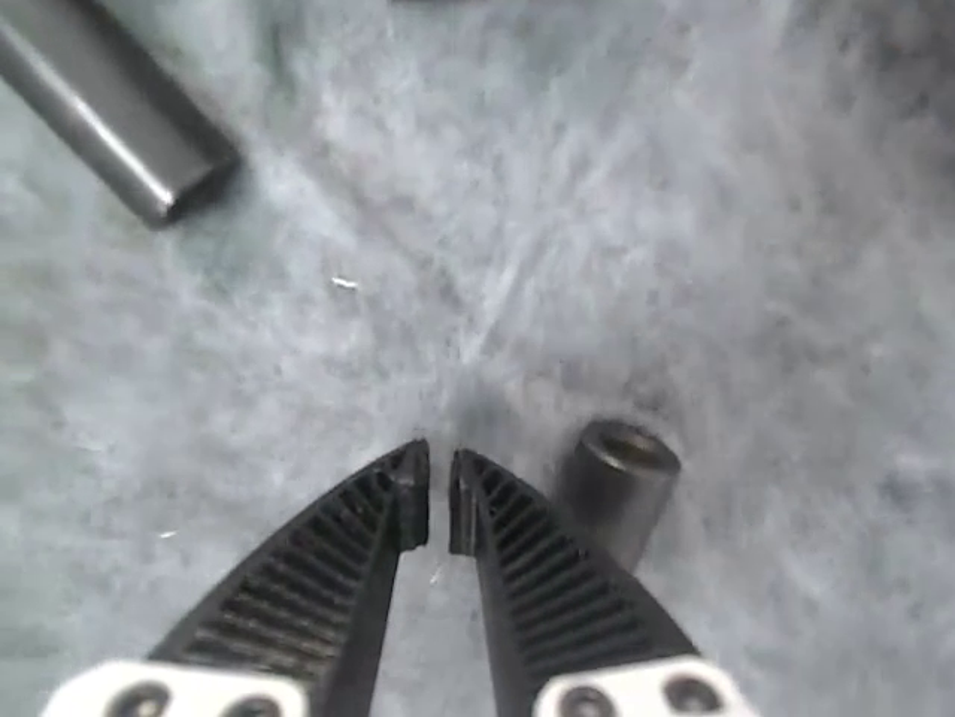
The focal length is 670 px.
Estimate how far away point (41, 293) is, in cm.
11.5
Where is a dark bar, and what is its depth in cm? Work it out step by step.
Position in the image: (112, 105)
Opposite edges: (64, 142), (151, 58)
Span in the image = √((151 - 64)² + (142 - 58)²) = 121 px
Physical span ≈ 1.8 cm
Distance from the camera = focal length · physical span / span in the image = 670 · 1.8 / 121 = 10.0 cm
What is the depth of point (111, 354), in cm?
11.8
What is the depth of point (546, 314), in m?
0.117
